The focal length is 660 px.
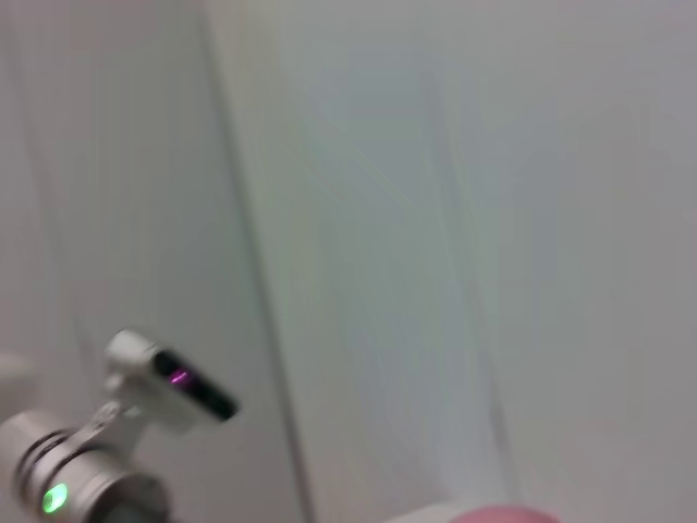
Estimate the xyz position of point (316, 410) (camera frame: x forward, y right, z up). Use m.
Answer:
(1.144, -0.069, -0.253)

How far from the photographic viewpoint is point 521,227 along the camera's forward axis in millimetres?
557

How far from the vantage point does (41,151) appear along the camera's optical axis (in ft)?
4.206

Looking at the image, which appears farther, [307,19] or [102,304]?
[102,304]

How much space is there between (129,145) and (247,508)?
785 millimetres

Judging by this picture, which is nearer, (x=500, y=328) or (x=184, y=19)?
(x=500, y=328)

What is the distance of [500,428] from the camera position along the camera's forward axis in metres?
0.657

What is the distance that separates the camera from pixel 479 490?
722 millimetres

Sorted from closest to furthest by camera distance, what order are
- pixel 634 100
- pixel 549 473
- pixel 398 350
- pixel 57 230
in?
pixel 634 100, pixel 549 473, pixel 398 350, pixel 57 230

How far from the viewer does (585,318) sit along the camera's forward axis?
1.694 ft

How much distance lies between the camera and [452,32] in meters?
0.581

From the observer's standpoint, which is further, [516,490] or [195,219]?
[195,219]

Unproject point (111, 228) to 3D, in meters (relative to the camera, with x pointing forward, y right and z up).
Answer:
(1.326, -0.488, 0.072)

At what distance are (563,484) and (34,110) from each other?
1165 millimetres

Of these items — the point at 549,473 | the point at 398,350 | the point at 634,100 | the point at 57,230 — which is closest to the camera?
the point at 634,100

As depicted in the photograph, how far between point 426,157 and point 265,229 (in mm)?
571

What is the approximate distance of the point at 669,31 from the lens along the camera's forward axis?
0.399 metres

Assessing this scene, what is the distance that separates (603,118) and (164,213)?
3.509 feet

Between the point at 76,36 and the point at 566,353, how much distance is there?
1.168 metres

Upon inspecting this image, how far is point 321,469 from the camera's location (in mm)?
1194

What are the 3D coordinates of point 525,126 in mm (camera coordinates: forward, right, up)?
(526, 135, 109)

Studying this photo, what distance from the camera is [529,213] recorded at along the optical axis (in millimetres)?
543

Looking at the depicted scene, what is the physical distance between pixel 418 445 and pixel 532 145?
44.4 cm
